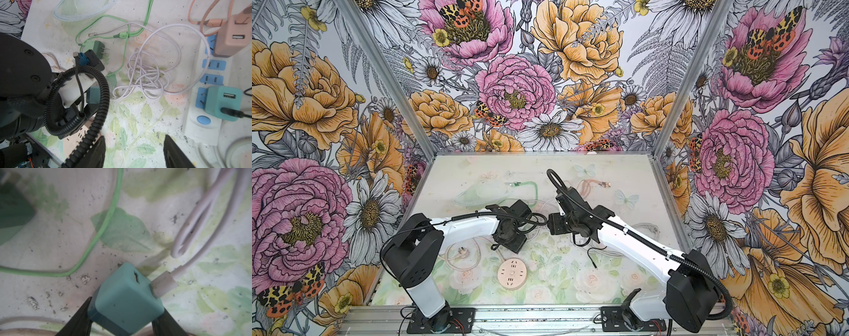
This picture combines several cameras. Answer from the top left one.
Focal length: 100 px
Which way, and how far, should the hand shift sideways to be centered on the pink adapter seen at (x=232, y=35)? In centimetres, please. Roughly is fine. Right by 13cm
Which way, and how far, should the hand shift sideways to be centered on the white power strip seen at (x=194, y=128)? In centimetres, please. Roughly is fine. Right by 10cm
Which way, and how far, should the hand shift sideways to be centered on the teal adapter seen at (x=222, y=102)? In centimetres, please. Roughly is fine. Right by 11cm
